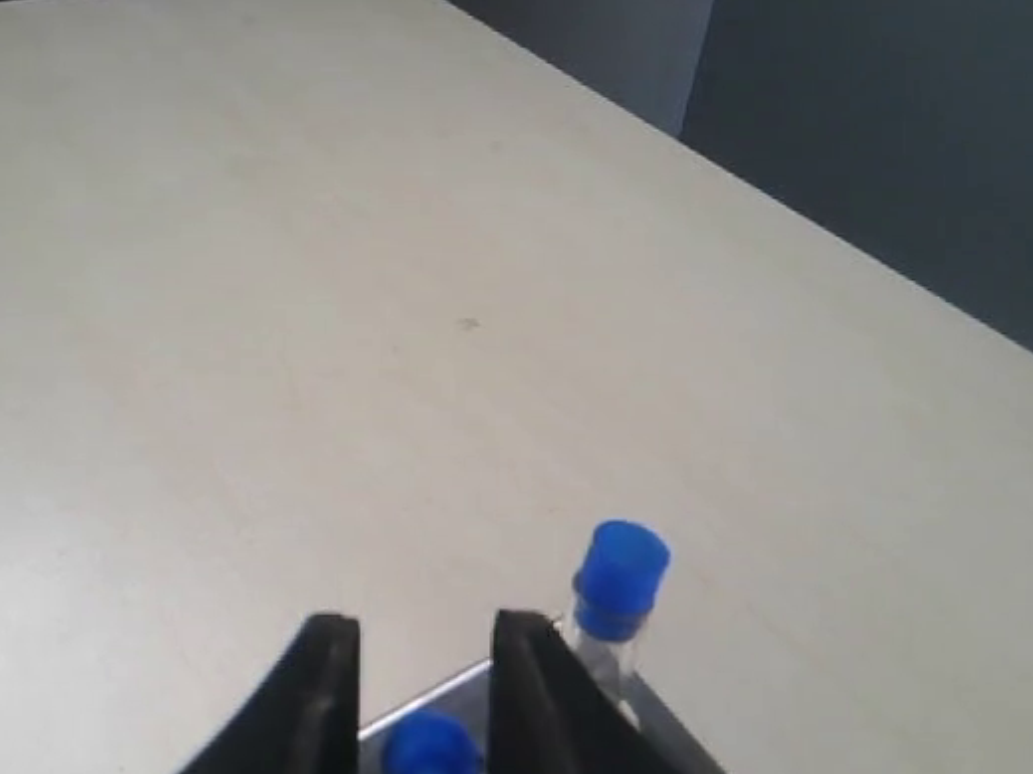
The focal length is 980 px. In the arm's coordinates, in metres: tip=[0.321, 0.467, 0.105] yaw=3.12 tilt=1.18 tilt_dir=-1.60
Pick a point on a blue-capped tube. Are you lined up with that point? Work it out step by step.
Blue-capped tube: pixel (432, 761)
Spot straight below the gripper: (428, 689)
Error right in the picture: about 0.000 m
Error up in the picture: about -0.009 m
Picture right, in the arm's axes = (cos(yaw), sin(yaw)) = (cos(3.12), sin(3.12)) = (-1.000, 0.022)
Picture up, in the arm's axes = (-sin(yaw), cos(yaw)) = (-0.022, -1.000)
Move = error right * picture right + error up * picture up = 0.000 * (-1.000, 0.022) + (-0.009) * (-0.022, -1.000) = (0.000, 0.009) m
Goal = tip + move = (0.321, 0.467) + (0.000, 0.009) = (0.321, 0.476) m
Length of the move = sqrt(0.000^2 + 0.009^2) = 0.009 m
Lined up (within 0.02 m)? 0.009 < 0.02, so yes
